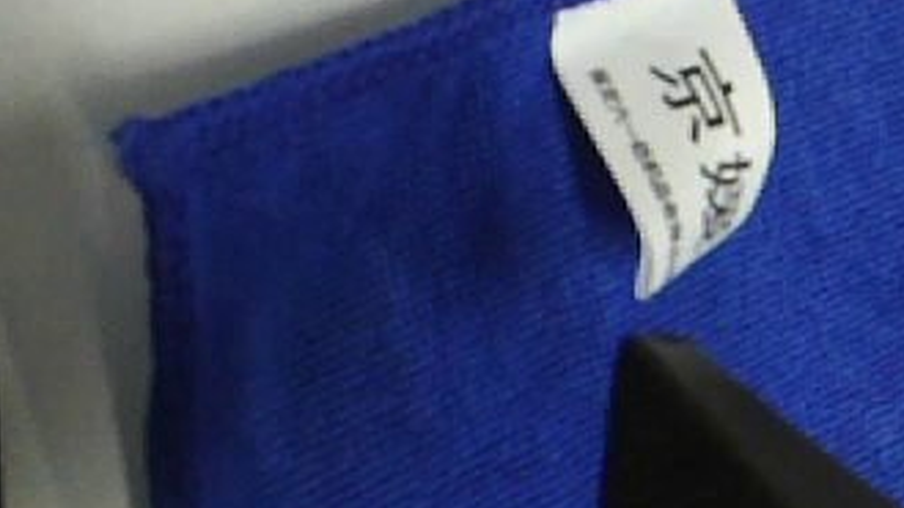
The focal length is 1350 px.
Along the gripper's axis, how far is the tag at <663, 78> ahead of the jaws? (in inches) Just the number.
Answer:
1.6
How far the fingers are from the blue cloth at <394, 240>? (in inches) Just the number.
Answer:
1.1
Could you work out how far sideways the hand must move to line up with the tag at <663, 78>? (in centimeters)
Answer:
right by 4.2
